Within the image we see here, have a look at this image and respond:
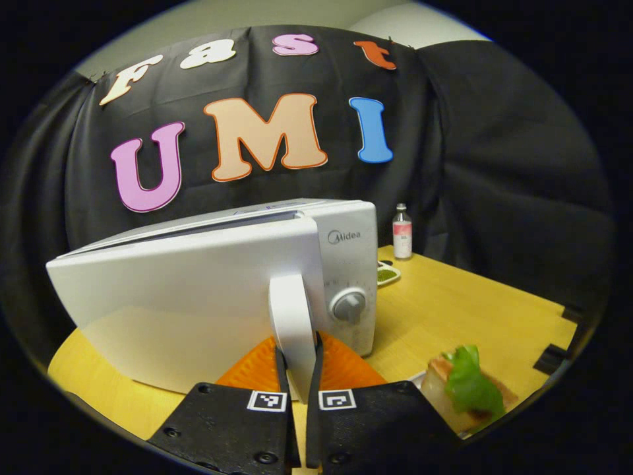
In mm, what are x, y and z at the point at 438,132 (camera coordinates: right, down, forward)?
(520, -497, 675)

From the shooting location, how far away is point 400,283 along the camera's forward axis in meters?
0.464

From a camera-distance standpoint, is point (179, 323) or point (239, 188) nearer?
point (179, 323)

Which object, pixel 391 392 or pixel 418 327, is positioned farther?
pixel 418 327

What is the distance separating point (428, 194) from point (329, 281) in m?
0.738

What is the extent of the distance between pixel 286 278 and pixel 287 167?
0.512 m

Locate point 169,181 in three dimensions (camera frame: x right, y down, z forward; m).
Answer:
(-0.424, -0.188, 0.485)

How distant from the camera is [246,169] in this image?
1.772ft

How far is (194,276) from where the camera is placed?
11.9 centimetres

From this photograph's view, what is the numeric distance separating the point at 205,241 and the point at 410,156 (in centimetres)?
75.7

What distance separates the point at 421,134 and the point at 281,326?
33.97 inches

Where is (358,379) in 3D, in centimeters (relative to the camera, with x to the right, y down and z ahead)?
(2.3, 8.2, 8.4)

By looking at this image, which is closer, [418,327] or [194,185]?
[418,327]

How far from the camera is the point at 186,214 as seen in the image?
20.45 inches

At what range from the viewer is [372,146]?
0.625m

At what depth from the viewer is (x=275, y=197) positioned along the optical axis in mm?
578

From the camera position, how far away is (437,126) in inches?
26.21

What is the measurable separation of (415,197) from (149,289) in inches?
31.97

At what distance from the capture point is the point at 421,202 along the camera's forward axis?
0.731 m

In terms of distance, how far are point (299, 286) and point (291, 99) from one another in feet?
2.159

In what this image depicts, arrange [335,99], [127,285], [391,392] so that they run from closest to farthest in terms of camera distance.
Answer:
[391,392]
[127,285]
[335,99]

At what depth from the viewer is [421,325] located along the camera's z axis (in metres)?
0.303

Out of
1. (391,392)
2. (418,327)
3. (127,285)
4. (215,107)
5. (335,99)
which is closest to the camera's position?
(391,392)
